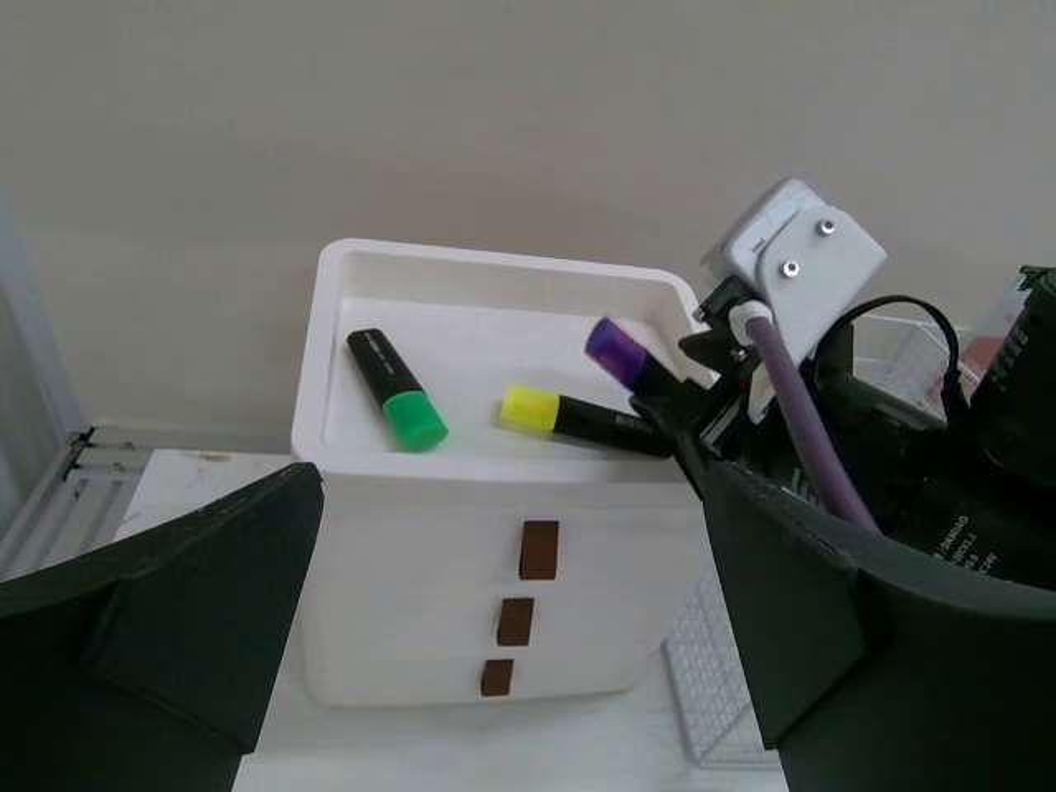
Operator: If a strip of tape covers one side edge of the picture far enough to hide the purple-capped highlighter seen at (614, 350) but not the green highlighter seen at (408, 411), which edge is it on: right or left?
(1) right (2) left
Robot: 1
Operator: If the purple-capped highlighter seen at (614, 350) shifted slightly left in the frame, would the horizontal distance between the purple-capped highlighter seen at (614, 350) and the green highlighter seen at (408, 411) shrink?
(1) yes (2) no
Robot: 1
